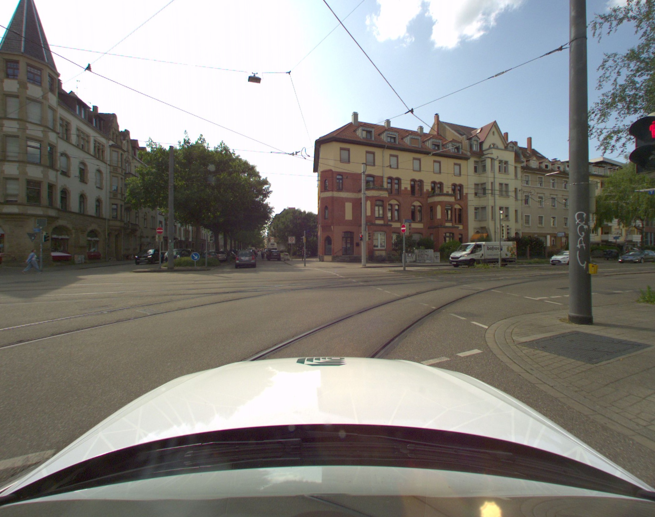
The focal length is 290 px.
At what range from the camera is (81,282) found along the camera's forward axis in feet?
43.9

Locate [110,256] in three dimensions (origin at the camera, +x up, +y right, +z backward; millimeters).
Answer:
(336, -28569, -37597)

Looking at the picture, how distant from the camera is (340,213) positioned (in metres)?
34.8

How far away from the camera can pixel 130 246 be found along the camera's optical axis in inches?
1702

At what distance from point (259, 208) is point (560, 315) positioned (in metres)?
38.4

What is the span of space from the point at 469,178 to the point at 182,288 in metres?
42.5

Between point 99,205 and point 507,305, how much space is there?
43274mm

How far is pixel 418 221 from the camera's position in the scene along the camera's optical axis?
39.6m

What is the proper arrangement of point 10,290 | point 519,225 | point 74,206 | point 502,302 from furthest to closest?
point 519,225 → point 74,206 → point 10,290 → point 502,302

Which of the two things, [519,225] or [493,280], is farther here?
[519,225]

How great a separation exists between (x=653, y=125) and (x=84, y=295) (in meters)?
13.4

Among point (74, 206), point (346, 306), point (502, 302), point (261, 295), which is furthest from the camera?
point (74, 206)

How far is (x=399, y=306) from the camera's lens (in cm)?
775

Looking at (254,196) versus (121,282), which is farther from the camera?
(254,196)

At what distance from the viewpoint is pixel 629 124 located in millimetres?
3048

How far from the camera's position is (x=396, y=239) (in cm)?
3606

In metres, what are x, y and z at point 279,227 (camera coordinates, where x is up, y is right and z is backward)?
(6.01, -9.49, -57.52)

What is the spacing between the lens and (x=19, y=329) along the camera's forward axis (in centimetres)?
552

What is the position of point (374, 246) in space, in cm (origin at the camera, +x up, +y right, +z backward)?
(161, 601, -3766)

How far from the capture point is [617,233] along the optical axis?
57.4m

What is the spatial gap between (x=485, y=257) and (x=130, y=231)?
1780 inches

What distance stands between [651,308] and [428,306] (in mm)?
5271

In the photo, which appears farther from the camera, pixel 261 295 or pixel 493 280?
pixel 493 280
